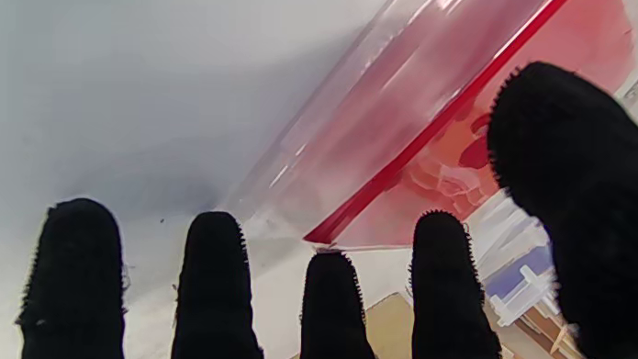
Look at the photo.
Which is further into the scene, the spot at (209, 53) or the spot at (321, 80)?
The spot at (321, 80)
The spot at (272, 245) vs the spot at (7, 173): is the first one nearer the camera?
No
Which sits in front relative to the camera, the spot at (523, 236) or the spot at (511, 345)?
The spot at (523, 236)
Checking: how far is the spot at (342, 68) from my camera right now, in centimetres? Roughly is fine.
Approx. 14cm
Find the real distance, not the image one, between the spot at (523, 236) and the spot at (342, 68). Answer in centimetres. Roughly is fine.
Approx. 43cm
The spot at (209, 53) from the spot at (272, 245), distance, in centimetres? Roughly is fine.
Approx. 10cm
